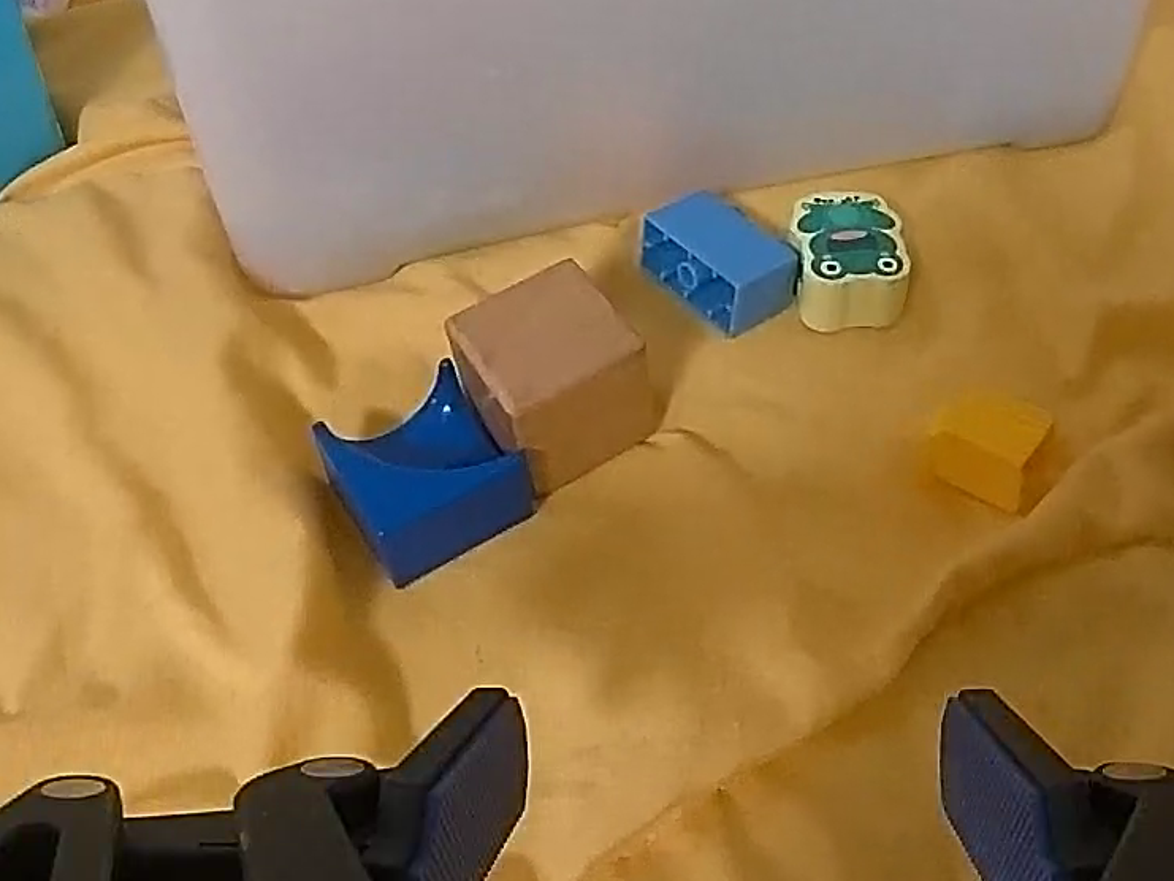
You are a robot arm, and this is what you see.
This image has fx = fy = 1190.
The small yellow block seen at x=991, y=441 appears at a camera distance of 226 mm.
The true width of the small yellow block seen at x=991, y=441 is 24 mm.
